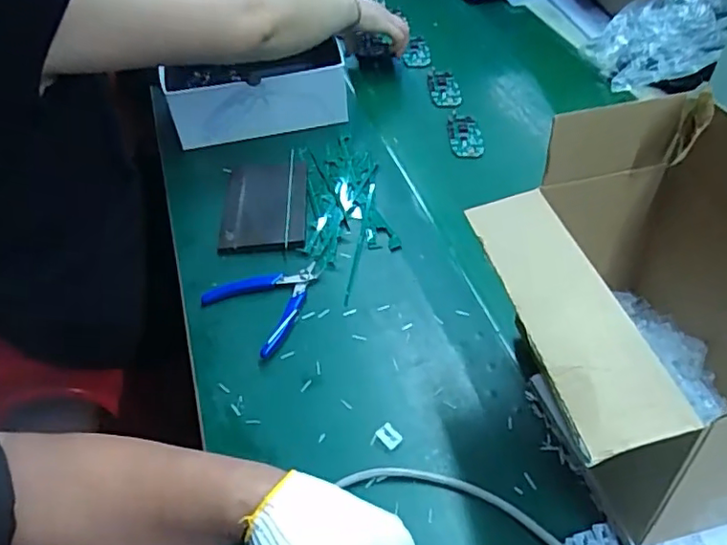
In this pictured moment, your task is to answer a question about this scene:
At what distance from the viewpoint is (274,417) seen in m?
0.54

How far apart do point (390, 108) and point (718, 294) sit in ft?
1.77

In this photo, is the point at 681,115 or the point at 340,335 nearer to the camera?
the point at 681,115

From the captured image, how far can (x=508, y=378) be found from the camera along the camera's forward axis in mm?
561

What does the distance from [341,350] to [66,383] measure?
58.2 centimetres

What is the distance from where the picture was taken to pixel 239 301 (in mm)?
618

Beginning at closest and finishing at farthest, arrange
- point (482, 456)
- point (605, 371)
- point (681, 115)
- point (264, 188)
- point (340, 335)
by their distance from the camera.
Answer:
point (605, 371) → point (681, 115) → point (482, 456) → point (340, 335) → point (264, 188)

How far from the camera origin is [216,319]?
0.60 meters

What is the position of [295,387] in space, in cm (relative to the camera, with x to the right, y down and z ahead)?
(-6.4, 10.8, 55.5)

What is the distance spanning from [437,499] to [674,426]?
0.22 meters

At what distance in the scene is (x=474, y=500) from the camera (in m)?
0.48

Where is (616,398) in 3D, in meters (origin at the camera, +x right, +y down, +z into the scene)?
(0.147, 0.073, 0.345)

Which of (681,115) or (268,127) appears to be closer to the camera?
(681,115)

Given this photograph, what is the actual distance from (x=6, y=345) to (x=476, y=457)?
0.75m

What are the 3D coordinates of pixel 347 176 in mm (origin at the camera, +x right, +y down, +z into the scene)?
(-20, -123, 758)

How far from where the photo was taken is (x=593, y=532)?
1.490 feet

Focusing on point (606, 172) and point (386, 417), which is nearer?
point (606, 172)

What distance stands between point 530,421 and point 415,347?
0.13 meters

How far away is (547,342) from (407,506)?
7.54 inches

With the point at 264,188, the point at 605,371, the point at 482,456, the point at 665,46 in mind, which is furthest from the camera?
the point at 665,46

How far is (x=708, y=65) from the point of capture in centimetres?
81.6

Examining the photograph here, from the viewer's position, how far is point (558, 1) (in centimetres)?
117.8

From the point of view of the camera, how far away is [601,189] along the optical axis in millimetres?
494
